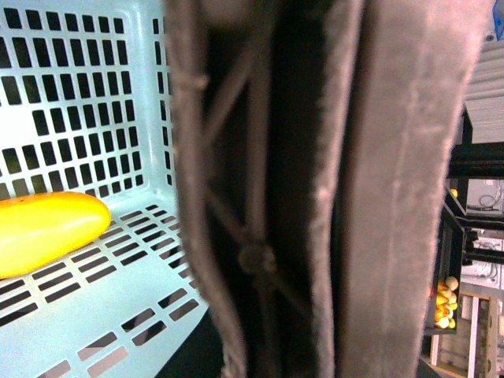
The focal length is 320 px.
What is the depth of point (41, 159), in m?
0.268
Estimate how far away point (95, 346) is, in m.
0.203
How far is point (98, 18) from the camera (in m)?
0.266
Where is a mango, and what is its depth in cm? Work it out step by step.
Position in the image: (46, 232)
Endpoints: (47, 193), (57, 258)
Apparent size = √((57 - 47)² + (258 - 193)²) = 66 px
Physical size ≈ 5.5 cm
Depth = focal length · physical size / apparent size = 320 · 5.5 / 66 = 26.7 cm
